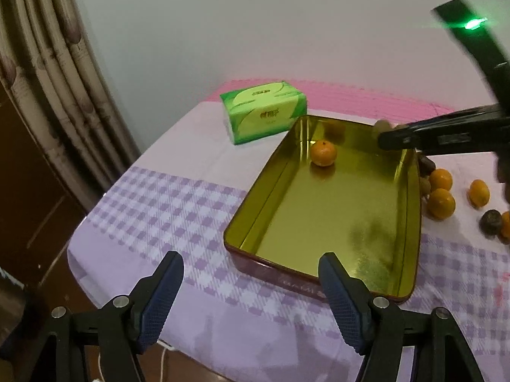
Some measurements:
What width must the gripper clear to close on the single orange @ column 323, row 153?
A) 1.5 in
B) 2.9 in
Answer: A
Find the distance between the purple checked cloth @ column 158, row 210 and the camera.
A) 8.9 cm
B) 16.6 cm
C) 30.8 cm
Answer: C
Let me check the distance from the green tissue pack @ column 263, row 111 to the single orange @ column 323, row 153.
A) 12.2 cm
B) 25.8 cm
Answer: A
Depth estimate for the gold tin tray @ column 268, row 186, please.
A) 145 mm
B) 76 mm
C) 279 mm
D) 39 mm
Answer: C
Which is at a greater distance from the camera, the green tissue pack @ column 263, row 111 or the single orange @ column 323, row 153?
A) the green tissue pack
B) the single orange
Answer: A
